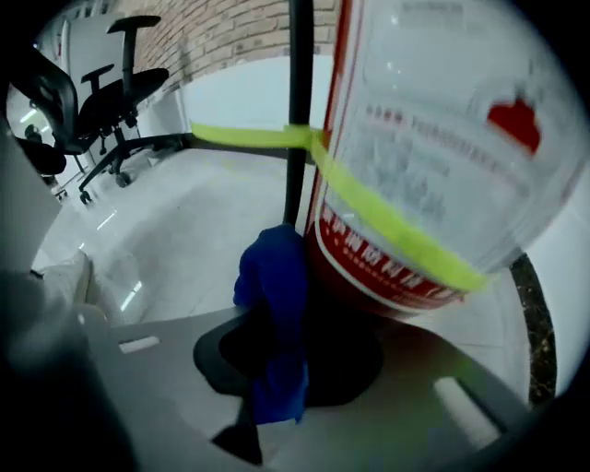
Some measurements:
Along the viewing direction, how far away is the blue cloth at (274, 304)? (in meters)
about 0.083 m

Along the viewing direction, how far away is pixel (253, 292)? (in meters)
about 0.097 m

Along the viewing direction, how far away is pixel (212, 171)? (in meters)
about 0.402 m

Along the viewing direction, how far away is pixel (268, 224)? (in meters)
about 0.240 m

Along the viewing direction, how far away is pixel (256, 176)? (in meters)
about 0.369 m

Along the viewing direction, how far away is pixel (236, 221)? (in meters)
about 0.242 m

